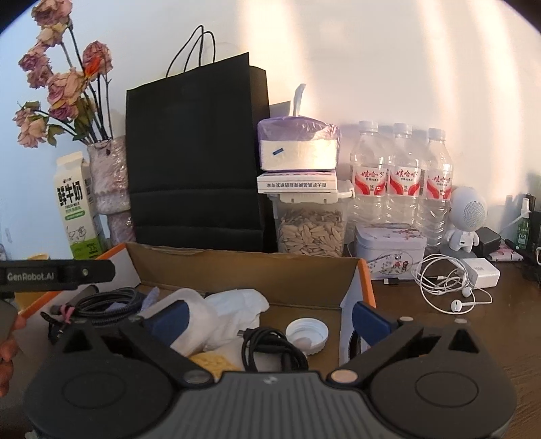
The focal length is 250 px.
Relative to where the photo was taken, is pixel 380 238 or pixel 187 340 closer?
pixel 187 340

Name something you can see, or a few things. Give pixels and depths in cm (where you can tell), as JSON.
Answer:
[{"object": "white charger", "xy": [480, 272], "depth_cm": 27.8}, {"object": "white bottle cap", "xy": [306, 333], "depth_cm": 23.1}, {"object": "crowded desk", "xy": [473, 324]}, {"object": "small black USB cable", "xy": [274, 348]}]

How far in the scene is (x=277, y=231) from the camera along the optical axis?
373 mm

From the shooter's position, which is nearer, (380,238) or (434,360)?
(434,360)

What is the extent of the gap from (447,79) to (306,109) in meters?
0.29

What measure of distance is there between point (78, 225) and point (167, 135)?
27.1 centimetres

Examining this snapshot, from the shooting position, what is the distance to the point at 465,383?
0.137 feet

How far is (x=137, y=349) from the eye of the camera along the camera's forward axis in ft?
0.21

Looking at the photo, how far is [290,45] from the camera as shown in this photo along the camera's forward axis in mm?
349

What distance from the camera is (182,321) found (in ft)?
0.37

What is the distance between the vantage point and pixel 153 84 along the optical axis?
0.33 metres

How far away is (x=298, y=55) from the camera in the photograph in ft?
1.16

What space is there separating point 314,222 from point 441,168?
0.811ft

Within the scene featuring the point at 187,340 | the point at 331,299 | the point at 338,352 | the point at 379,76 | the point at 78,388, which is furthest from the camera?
the point at 379,76

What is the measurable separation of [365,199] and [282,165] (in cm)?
16.1

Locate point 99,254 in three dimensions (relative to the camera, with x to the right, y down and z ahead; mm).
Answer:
(-367, 22, 445)

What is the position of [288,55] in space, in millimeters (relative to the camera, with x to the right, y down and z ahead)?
(30, -337, 359)

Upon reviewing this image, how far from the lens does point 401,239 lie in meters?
0.32
